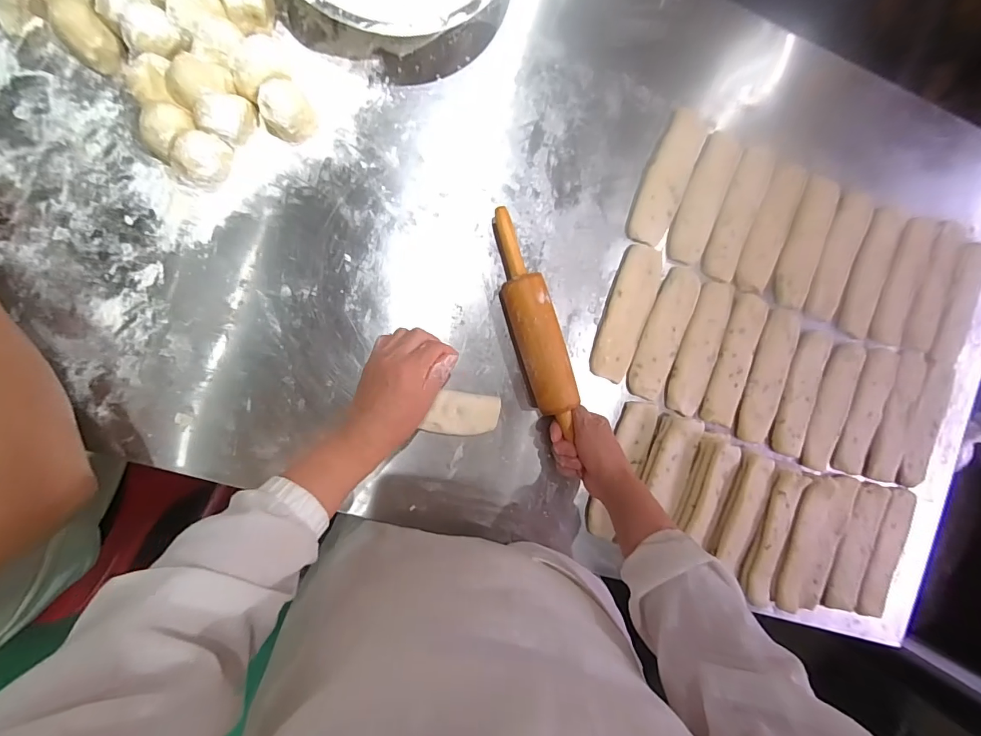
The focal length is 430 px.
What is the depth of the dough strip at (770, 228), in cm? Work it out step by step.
Edges: (794, 164), (745, 291)
Actual size: about 18.8 cm
Size in the image = sqrt((794 - 745)^2 + (291 - 164)^2) = 136 px
Depth = focal length * actual size / size in the image = 430 * 18.8 / 136 = 59.4 cm
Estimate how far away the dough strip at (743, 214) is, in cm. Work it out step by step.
Edges: (763, 146), (712, 278)
Actual size: about 19.4 cm
Size in the image = sqrt((763 - 712)^2 + (278 - 146)^2) = 142 px
Depth = focal length * actual size / size in the image = 430 * 19.4 / 142 = 58.7 cm
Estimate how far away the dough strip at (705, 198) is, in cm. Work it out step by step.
Edges: (729, 134), (678, 262)
Actual size: about 18.8 cm
Size in the image = sqrt((729 - 678)^2 + (262 - 134)^2) = 138 px
Depth = focal length * actual size / size in the image = 430 * 18.8 / 138 = 58.6 cm
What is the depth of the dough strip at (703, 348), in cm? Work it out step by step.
Edges: (723, 282), (677, 412)
Actual size: about 18.9 cm
Size in the image = sqrt((723 - 677)^2 + (412 - 282)^2) = 138 px
Depth = focal length * actual size / size in the image = 430 * 18.9 / 138 = 58.9 cm
